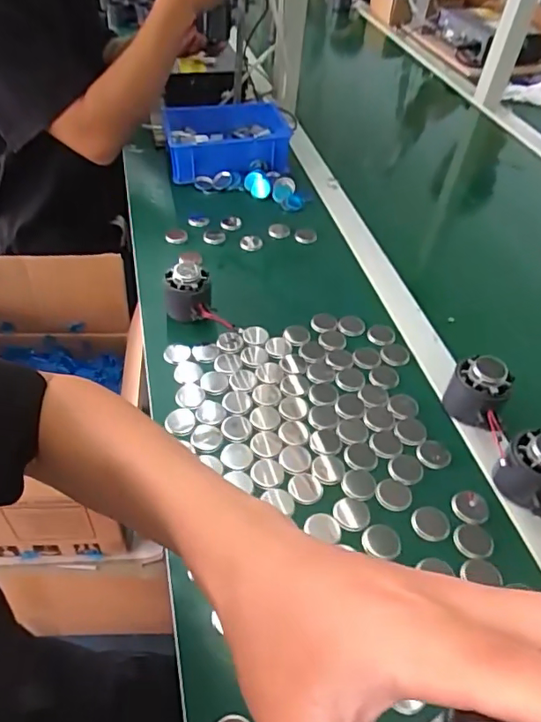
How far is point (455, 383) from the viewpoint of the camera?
518 millimetres

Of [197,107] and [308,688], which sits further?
[197,107]

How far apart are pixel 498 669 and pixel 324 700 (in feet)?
0.155

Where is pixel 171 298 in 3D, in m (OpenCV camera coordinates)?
(-0.116, -0.071, 0.596)

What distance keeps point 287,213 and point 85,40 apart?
532 millimetres

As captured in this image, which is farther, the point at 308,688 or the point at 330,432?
the point at 330,432

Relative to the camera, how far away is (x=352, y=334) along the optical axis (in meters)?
0.615

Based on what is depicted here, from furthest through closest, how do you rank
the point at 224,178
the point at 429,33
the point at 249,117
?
the point at 429,33
the point at 249,117
the point at 224,178

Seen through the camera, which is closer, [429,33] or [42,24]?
[42,24]

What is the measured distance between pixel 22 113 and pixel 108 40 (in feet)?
1.072

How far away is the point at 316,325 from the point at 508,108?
80.8 centimetres

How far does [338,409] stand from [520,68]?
1193mm

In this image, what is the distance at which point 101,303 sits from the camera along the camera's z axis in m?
0.857

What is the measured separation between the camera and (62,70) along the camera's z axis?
814 millimetres

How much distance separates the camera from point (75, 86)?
0.784 metres

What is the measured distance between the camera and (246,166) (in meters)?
0.867

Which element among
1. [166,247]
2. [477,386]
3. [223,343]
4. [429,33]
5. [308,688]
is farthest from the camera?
[429,33]

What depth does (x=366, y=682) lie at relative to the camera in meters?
0.137

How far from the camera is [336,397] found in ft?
1.796

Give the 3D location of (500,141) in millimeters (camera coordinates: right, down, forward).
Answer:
(535, -510, 1294)

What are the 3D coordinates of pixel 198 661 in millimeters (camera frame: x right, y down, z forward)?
(-52, 218, 358)

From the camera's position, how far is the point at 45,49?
0.814 m

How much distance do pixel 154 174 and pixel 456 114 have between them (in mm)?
1055
